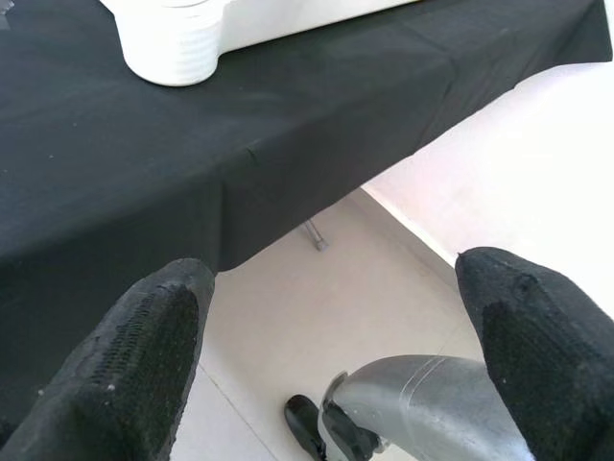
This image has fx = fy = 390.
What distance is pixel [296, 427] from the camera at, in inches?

31.2 inches

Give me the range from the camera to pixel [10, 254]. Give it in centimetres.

16.7 centimetres

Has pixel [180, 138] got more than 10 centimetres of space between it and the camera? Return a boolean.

True

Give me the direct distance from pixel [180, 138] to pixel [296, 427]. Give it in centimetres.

72.6 centimetres

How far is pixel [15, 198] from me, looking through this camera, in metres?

0.183 metres

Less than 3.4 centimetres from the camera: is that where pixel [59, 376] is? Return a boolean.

False

